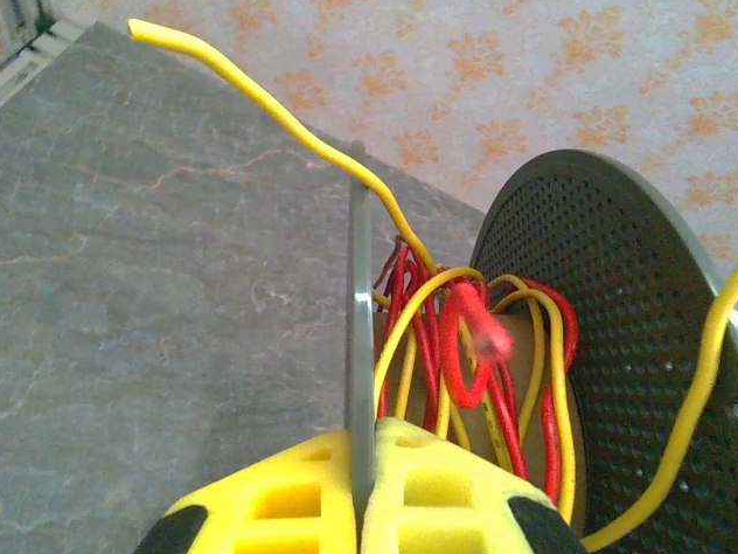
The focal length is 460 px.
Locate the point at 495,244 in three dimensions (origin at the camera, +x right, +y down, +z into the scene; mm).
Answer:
(48, -12, 174)

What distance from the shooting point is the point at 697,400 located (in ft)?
0.267

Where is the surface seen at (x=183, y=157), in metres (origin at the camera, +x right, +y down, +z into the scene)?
(-0.181, -0.117, 0.446)

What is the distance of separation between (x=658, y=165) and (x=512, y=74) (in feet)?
0.602

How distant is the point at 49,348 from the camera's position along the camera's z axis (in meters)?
0.331

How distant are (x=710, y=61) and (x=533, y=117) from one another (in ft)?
0.472

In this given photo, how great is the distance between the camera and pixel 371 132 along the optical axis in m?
0.518

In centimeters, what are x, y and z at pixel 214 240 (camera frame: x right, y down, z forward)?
(-14.2, -3.4, 41.8)

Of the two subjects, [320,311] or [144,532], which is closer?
[144,532]

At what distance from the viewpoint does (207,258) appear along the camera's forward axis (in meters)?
0.408

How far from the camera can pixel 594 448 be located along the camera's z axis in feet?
0.369

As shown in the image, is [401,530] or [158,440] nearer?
[401,530]

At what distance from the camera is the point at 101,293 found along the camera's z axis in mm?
361

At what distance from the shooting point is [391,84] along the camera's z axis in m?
0.466

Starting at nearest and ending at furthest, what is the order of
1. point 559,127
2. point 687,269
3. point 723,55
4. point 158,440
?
point 687,269 → point 158,440 → point 723,55 → point 559,127

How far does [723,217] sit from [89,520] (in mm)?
647

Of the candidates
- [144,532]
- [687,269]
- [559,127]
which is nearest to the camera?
[687,269]

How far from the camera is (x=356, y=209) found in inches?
3.27

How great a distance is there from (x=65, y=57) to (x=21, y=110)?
8.0 cm

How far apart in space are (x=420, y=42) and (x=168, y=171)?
26.6 cm

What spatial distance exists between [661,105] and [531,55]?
5.09 inches

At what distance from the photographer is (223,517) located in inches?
2.37

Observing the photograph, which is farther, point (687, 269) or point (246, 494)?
point (687, 269)
